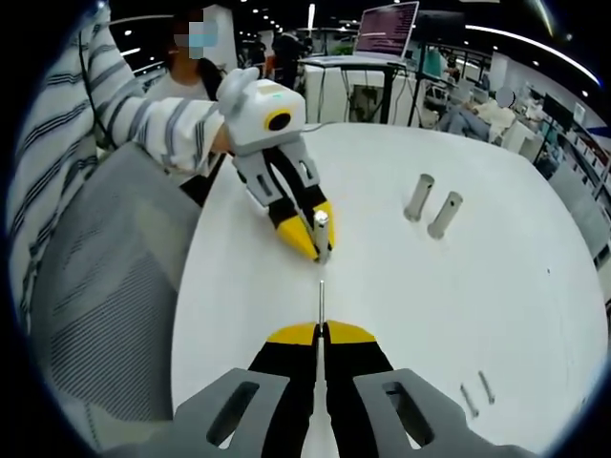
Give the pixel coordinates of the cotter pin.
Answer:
[321,301]

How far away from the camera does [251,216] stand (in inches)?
10.14

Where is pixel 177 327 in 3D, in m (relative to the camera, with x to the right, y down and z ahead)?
(-0.147, 0.100, 0.161)

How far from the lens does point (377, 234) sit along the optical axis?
0.775ft

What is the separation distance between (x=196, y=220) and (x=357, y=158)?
0.947 ft

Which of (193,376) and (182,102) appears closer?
(193,376)

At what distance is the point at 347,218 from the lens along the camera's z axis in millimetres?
253

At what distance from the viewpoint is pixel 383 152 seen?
1.185ft

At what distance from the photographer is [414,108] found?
1454 millimetres

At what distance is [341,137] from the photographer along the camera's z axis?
1.300 feet

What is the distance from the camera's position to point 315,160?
33.8 cm

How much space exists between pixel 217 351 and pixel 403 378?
0.171 metres

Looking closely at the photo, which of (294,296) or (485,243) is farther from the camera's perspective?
(485,243)

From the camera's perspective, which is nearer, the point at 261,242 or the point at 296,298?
the point at 296,298

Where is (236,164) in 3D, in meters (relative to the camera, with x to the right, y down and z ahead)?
(-0.078, -0.068, 0.183)

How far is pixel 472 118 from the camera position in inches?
52.93

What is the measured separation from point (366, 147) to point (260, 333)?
1.201 feet

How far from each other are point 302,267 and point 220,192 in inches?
7.47
